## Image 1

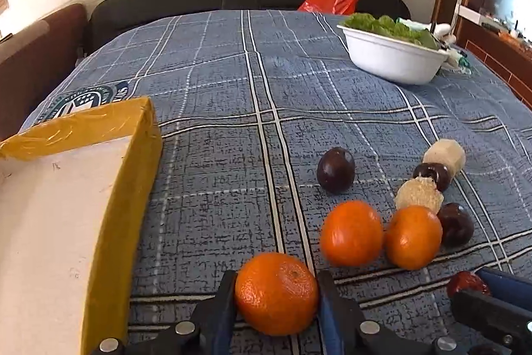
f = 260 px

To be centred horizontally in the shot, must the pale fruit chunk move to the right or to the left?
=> Left
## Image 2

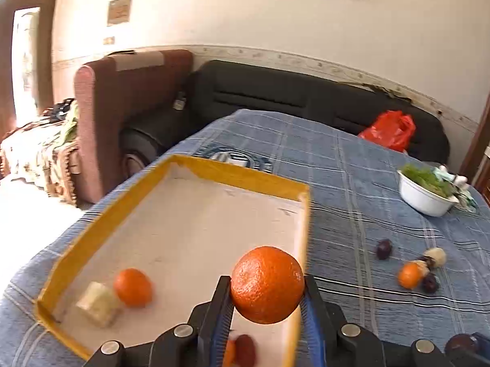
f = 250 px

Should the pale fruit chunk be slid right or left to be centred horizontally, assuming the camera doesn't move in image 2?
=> Right
